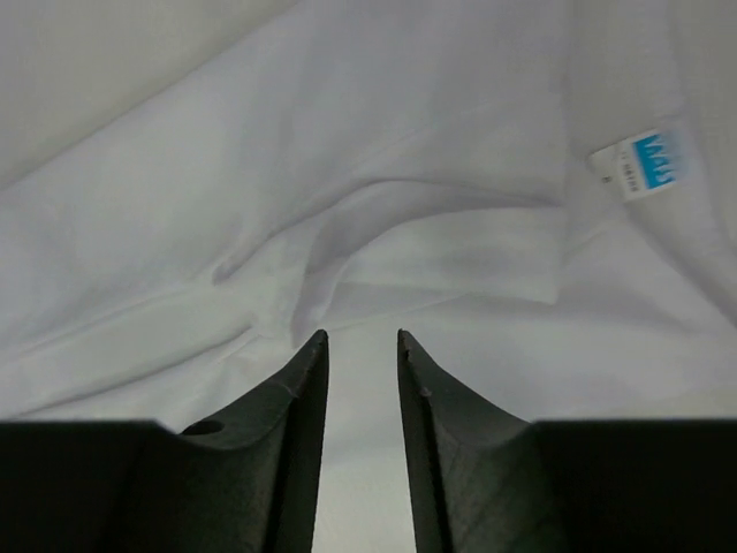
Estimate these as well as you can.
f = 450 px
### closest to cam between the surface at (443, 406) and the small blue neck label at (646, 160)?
The surface at (443, 406), I think.

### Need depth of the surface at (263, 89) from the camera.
Maybe 21 centimetres.

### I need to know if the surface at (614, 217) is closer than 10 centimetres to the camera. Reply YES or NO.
NO

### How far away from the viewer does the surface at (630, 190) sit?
Depth: 19 centimetres.

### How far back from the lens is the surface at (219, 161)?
23 centimetres from the camera.

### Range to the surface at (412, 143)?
Somewhere near 21 centimetres.

